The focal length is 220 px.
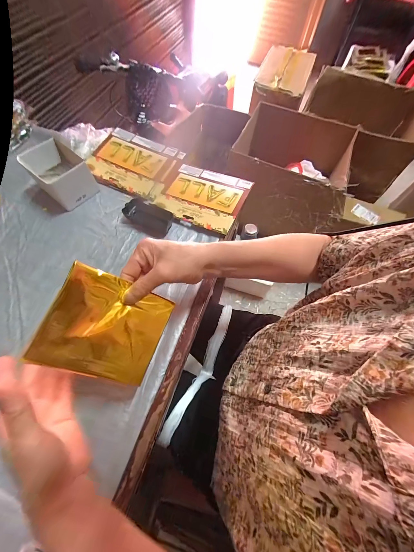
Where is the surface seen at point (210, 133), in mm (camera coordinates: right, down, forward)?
(22, -843, 1294)

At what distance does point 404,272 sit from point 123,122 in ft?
4.01

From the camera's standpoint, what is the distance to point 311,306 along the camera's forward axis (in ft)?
0.91

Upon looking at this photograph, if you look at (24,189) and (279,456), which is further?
(24,189)

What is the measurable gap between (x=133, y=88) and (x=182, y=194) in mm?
736

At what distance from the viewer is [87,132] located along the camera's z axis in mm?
601

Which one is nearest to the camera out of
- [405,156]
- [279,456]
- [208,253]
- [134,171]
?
[279,456]

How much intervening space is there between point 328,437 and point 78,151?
2.424 feet

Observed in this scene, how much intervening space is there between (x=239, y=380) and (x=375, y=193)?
128.8cm

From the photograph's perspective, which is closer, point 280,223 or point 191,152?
point 280,223

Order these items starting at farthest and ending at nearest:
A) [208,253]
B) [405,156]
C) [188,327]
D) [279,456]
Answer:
[405,156], [188,327], [208,253], [279,456]

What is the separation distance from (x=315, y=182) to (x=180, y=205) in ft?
1.90

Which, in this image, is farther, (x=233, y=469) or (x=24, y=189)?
(x=24, y=189)

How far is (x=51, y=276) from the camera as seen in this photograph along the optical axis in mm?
435

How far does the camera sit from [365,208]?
1.08 m

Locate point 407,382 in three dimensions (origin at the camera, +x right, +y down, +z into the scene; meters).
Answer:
(0.138, 0.073, 0.151)

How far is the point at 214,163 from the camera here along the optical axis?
149.8 centimetres

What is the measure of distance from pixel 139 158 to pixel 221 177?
0.694 ft

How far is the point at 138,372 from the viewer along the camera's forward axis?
0.29 m

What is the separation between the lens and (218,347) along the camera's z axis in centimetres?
55.3

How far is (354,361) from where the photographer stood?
0.20m

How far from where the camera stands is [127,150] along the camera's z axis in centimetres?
55.8

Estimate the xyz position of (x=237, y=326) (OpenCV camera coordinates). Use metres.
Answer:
(0.086, 0.141, 0.611)
